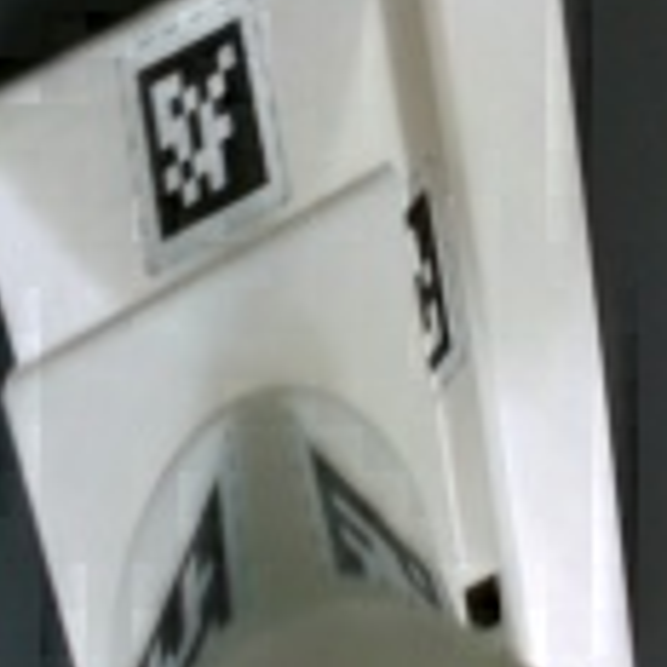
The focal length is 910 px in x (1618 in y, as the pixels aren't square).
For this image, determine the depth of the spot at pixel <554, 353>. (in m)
Maybe 0.164 metres.
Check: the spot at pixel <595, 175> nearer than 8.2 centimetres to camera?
no
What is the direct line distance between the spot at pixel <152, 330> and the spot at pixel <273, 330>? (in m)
Approximately 0.016 metres.
